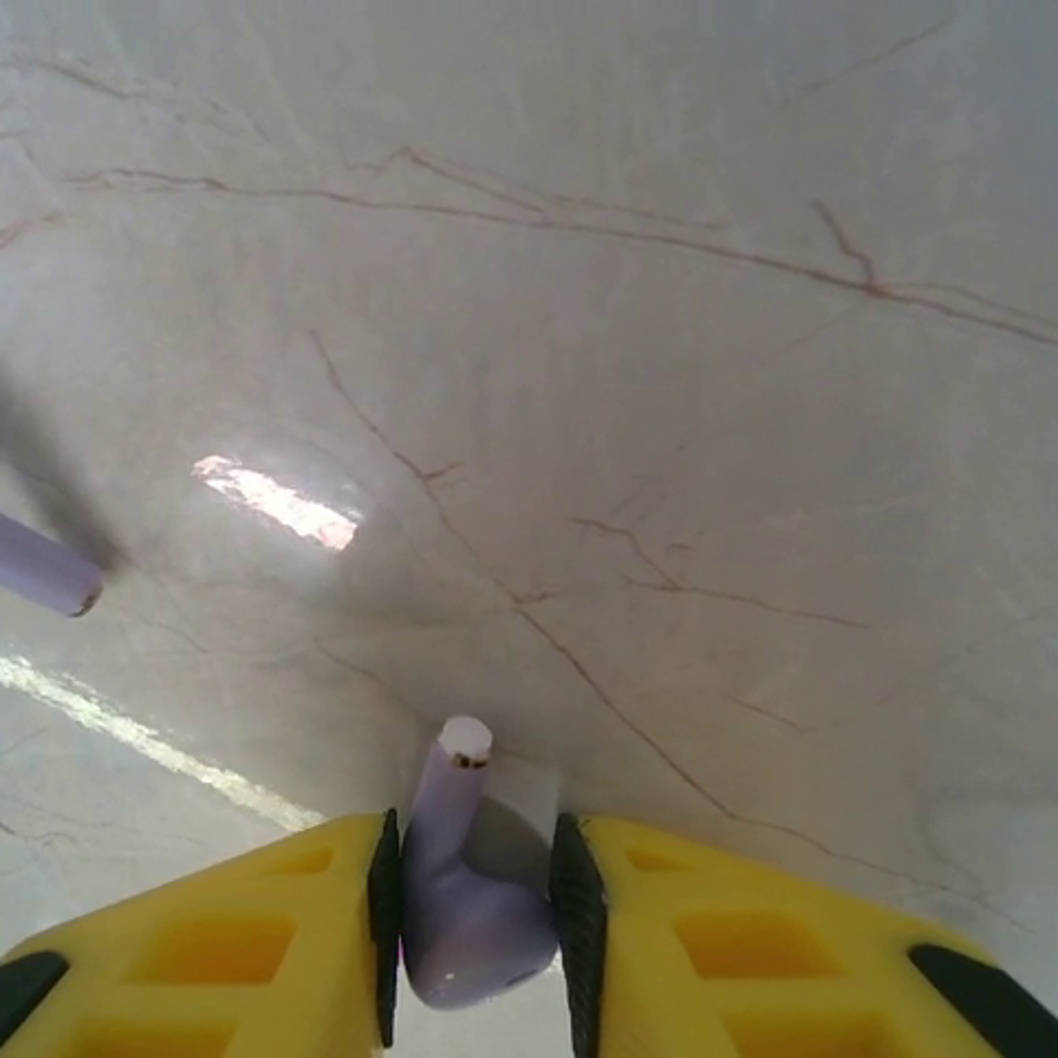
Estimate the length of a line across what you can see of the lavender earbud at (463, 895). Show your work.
Actual size ~ 2.4 cm
Edges: (421, 773), (497, 994)
Apparent size = sqrt((497 - 421)**2 + (994 - 773)**2) = 234 px
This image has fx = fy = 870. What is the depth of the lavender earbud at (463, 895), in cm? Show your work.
Depth = focal length * actual size / apparent size = 870 * 2.4 / 234 = 8.9 cm
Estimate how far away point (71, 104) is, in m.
0.073
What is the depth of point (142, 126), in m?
0.073
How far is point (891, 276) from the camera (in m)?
0.065
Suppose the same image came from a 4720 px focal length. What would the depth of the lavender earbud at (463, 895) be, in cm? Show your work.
Depth = focal length * actual size / apparent size = 4720 * 2.4 / 234 = 48.4 cm
